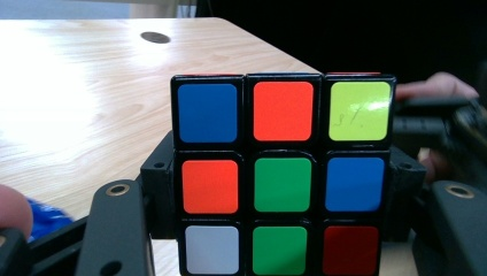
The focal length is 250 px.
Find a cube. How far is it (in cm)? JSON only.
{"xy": [284, 185], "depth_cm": 7.1}
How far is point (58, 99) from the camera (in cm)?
24.9
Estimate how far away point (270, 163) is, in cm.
7.1
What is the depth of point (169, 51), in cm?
40.5
